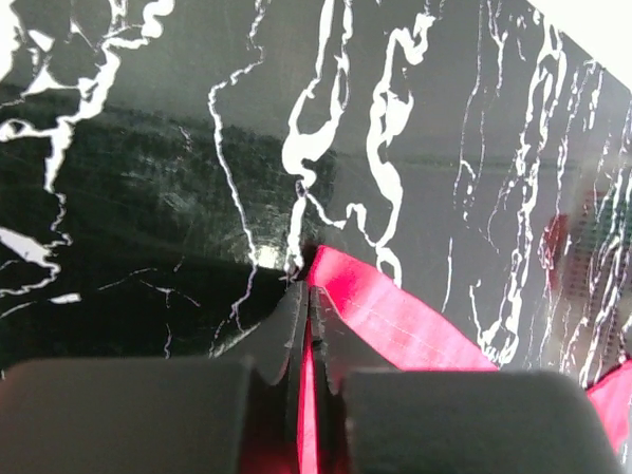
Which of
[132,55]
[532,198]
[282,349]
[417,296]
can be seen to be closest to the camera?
[282,349]

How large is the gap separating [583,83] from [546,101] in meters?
0.056

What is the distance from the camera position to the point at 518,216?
0.253 metres

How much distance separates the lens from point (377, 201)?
6.74 inches

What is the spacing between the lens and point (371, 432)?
1.20 inches

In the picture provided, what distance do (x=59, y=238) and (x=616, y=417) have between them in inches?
24.95

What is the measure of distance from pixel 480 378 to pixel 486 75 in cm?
20.8

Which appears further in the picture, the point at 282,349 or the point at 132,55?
the point at 132,55

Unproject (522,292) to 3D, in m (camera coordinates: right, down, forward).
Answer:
(0.139, 0.038, 0.276)

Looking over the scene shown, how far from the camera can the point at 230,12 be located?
0.390ft

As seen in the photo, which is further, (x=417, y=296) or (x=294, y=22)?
(x=417, y=296)

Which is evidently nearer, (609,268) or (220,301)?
(220,301)

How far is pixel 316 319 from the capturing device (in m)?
0.106

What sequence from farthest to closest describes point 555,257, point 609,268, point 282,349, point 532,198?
point 609,268, point 555,257, point 532,198, point 282,349

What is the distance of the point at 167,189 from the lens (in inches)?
4.58

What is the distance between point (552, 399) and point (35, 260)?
110 mm

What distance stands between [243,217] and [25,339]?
0.218ft

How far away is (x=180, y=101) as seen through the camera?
114mm

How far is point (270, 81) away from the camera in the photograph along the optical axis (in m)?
0.131

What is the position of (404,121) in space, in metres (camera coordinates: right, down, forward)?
(0.037, -0.048, 0.173)

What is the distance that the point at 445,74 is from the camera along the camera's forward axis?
185 millimetres

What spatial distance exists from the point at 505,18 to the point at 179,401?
239 millimetres

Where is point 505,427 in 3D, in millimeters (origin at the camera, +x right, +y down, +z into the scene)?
(14, 14, 31)
